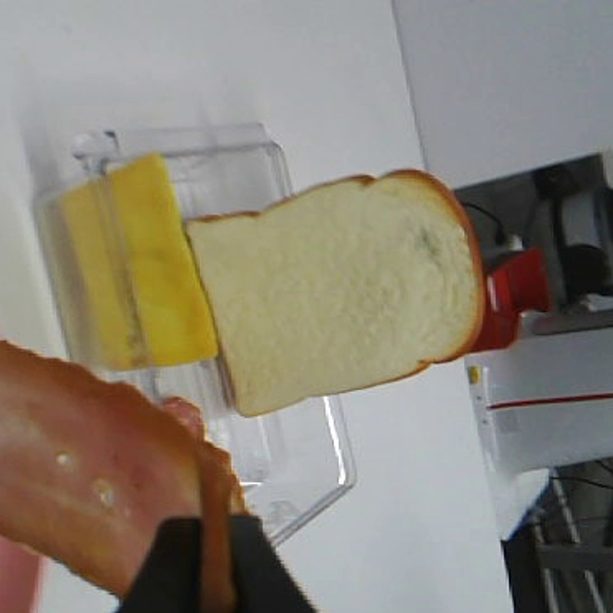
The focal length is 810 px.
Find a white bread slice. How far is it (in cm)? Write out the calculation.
Position in the image: (346, 288)
Endpoints: (318, 187), (372, 383)
Span in the image = √((372 - 318)² + (383 - 187)²) = 203 px
True span ≈ 9.7 cm
Distance = focal length × true span / span in the image = 810 × 9.7 / 203 = 38.7 cm
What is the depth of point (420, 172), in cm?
37.6
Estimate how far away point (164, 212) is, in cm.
30.1
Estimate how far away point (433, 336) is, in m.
0.38
